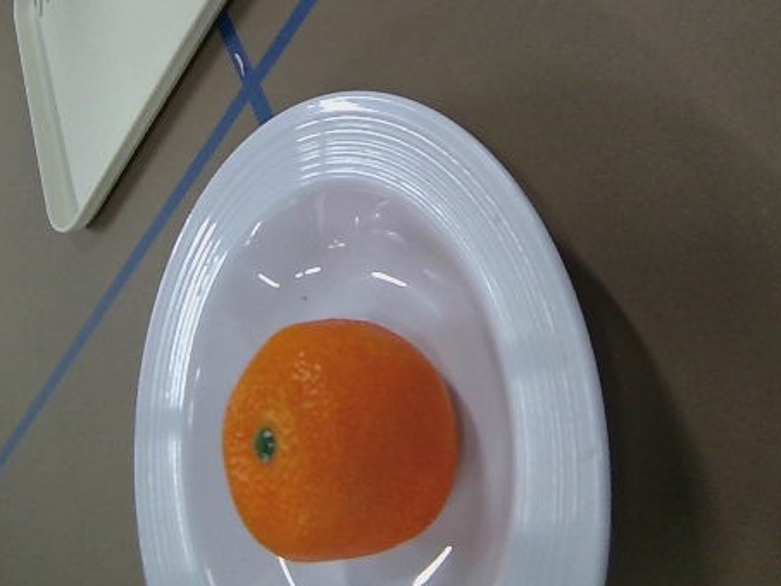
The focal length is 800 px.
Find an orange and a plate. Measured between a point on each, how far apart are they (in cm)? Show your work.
Orange: pixel (338, 424), depth ≈ 21.2 cm
Plate: pixel (362, 209), depth ≈ 26.3 cm
Difference in the image plane ≈ 5.6 cm
Depth difference = 26.3 − 21.2 = 5.1 cm
Total distance = √(difference in the image plane² + depth difference²) = √(5.6² + 5.1²) = 7.6 cm
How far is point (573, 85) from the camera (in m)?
0.239
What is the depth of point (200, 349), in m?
0.311
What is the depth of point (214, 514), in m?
0.294
